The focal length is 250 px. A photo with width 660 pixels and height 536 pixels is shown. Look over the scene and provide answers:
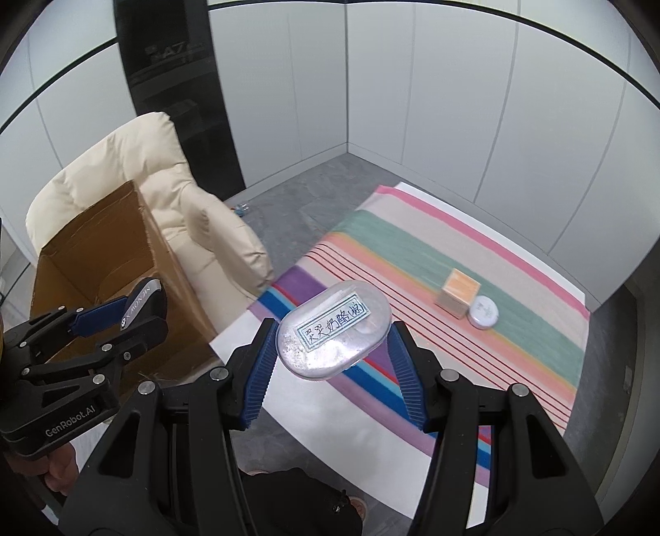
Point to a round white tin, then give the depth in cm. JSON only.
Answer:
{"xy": [485, 312], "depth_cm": 34.3}

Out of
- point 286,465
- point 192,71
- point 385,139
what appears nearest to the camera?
point 286,465

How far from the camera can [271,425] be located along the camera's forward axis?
0.641 m

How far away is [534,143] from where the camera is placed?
2.274 feet

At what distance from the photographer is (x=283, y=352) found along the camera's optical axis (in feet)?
0.363

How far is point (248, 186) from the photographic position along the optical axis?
1268 mm

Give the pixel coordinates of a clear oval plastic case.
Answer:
(334, 334)

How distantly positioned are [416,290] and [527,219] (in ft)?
3.149

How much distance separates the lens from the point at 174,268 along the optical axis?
34.8 cm

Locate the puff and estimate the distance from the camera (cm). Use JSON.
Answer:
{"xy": [144, 301], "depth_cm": 13.8}

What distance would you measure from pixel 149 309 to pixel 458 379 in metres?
0.175

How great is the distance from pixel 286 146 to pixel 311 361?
1361mm

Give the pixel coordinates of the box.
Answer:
(95, 256)

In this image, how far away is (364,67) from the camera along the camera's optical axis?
108.5 cm

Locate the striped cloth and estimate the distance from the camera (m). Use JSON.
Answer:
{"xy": [413, 256], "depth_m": 0.442}

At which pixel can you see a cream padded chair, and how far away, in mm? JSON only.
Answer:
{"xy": [165, 198], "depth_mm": 521}

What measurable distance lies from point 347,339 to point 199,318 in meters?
0.295

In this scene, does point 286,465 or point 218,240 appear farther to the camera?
point 286,465

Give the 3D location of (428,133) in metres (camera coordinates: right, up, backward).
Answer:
(0.489, 0.633, -1.087)

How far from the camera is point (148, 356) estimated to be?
263 millimetres

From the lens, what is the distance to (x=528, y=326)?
335 mm

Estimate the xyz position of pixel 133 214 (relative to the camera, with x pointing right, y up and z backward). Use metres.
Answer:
(-0.401, 0.093, -0.398)

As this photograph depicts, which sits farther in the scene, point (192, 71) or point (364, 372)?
point (192, 71)
